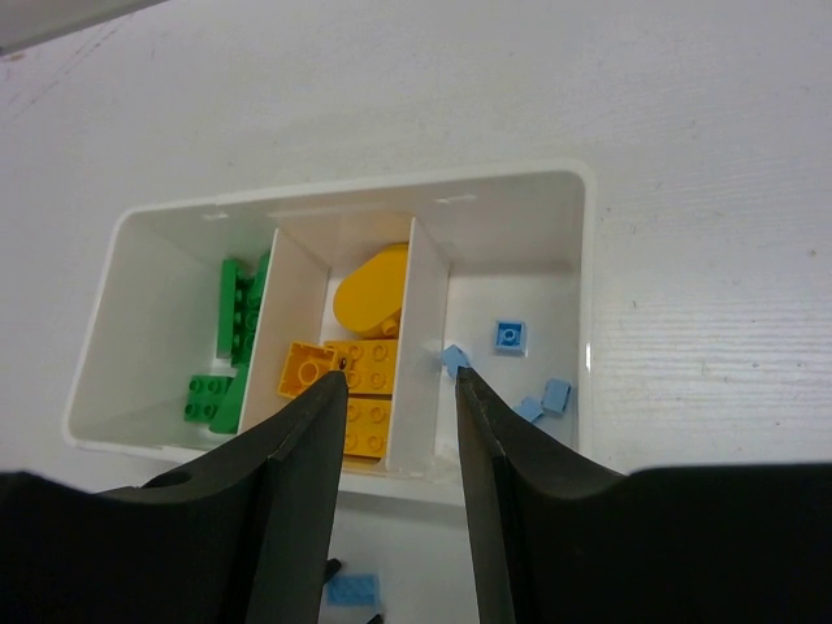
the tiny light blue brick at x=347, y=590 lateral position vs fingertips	left by 35 millimeters
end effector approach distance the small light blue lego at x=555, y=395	54 millimeters
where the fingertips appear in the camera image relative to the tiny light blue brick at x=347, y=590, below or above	above
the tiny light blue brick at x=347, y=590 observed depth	288 millimeters
